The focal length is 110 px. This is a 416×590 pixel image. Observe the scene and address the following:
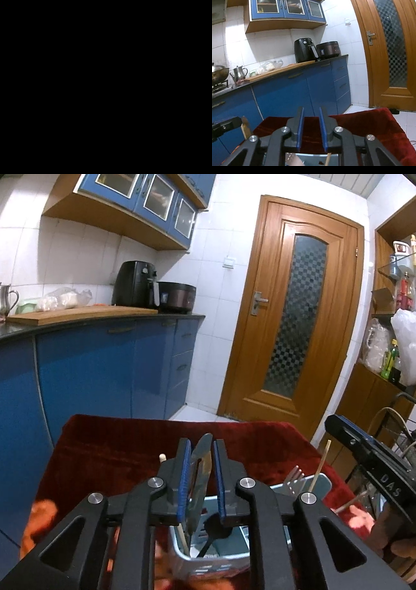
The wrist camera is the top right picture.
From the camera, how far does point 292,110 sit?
83.6 cm

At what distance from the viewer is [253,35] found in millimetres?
997

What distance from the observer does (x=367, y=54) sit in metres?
1.187

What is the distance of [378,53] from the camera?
108.1 centimetres

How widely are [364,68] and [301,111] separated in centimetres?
138.0

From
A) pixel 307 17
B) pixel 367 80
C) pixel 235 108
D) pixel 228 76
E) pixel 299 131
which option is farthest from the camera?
pixel 367 80

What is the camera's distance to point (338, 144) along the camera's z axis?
0.067 metres

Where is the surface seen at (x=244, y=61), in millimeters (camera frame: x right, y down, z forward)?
(-758, -230, 957)

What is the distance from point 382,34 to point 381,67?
412 millimetres

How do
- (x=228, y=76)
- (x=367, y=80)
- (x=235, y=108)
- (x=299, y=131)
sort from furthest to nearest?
1. (x=367, y=80)
2. (x=228, y=76)
3. (x=235, y=108)
4. (x=299, y=131)

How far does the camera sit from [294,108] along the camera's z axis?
0.850 meters

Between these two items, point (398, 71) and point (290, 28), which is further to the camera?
point (290, 28)

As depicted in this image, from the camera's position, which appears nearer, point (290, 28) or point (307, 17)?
point (307, 17)

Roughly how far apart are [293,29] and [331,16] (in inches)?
23.37

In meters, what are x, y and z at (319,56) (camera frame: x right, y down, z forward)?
(0.076, -0.350, 1.369)

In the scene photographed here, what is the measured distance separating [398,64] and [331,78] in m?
0.856

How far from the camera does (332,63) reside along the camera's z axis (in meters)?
1.190

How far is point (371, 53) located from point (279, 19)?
113.9 centimetres

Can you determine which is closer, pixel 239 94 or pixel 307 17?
pixel 239 94

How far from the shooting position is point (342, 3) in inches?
44.43

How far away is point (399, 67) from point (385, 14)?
0.645 metres

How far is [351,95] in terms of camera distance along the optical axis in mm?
1557

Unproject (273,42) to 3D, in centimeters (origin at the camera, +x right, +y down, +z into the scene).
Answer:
(-50.8, -51.2, 118.4)
